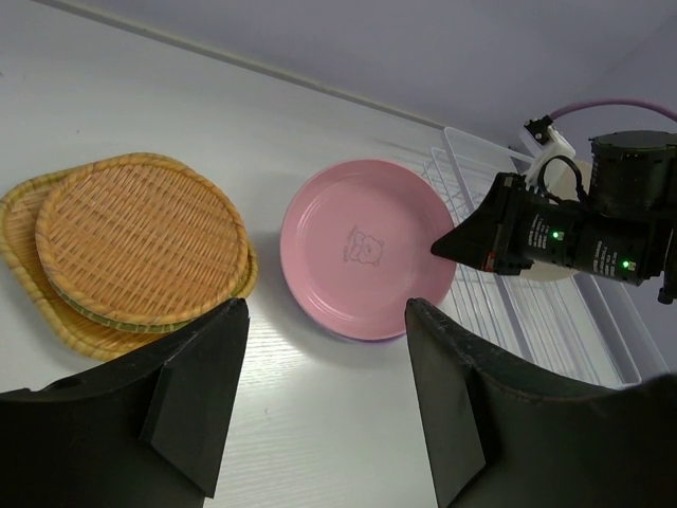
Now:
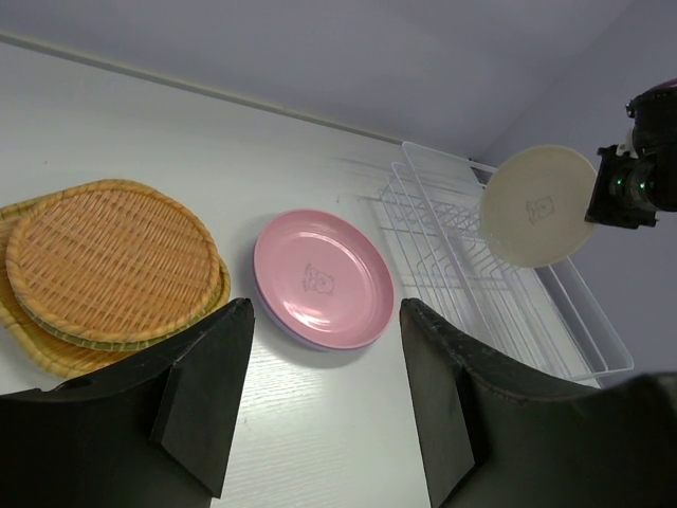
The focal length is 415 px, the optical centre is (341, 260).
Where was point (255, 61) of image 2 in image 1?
[295, 32]
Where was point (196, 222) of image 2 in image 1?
[226, 203]
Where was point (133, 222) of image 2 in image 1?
[163, 200]
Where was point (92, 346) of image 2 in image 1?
[117, 327]
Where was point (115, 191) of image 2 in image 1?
[146, 165]
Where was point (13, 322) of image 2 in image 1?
[40, 297]
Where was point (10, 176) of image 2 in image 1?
[42, 144]
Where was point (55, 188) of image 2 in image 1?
[86, 160]
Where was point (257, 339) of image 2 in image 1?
[282, 326]
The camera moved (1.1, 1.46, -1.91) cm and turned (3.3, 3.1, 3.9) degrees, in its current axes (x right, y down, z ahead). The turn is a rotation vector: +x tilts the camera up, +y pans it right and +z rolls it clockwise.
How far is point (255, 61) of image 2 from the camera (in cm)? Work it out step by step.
Match in image 1: (295, 32)
Lens distortion: small
Without the rotation = (295, 32) rotated by (-3.3, -3.1, -3.9) degrees = (259, 65)
Disparity in x = 259 - 255 = 4 px, too small to triangulate
Depth ≈ 68.2 cm
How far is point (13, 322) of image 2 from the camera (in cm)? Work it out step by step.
Match in image 1: (40, 297)
Lens distortion: small
Without the rotation = (40, 297) rotated by (-3.3, -3.1, -3.9) degrees = (6, 346)
Disparity in y = 346 - 322 = 24 px
Pixels from centre = 346 - 260 = 86 px
Depth = (focal length × move down - pixels from centre × move ahead) / disparity = (415 × 1.46 - 86 × (-1.91)) / 24 = (605.9 - (-164.26)) / 24 = 770.16 / 24 = 32.1 cm
